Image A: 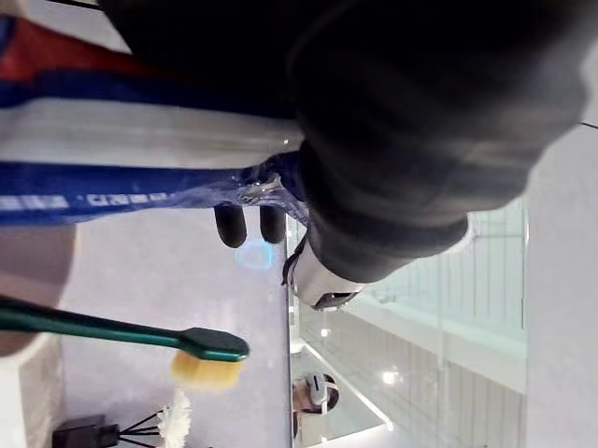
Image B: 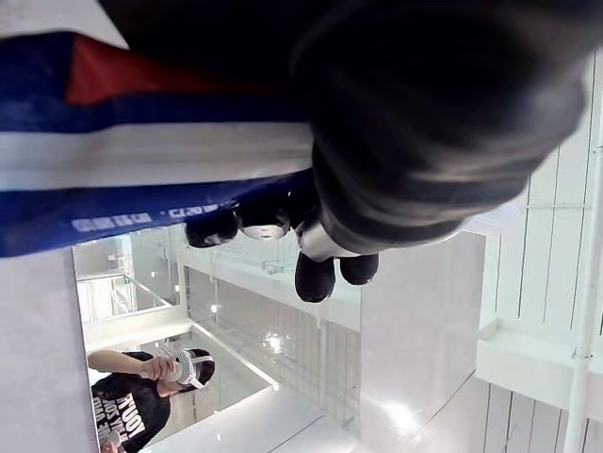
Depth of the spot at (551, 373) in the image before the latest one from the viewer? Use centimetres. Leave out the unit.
65.3
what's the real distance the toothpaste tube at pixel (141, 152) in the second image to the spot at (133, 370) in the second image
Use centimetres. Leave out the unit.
132.5
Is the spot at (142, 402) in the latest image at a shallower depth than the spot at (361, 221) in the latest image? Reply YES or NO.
NO
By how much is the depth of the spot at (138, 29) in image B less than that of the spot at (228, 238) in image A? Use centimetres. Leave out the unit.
13.8
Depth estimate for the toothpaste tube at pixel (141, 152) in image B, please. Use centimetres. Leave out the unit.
5.5
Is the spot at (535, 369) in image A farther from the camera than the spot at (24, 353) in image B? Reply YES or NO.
YES
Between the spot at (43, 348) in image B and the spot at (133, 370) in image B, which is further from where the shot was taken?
spot at (133, 370) in image B
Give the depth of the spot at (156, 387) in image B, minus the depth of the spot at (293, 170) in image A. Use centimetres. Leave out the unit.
103.0
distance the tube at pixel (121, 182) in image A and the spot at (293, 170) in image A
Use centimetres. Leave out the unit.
3.9
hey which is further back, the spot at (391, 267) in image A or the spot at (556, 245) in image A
spot at (556, 245) in image A
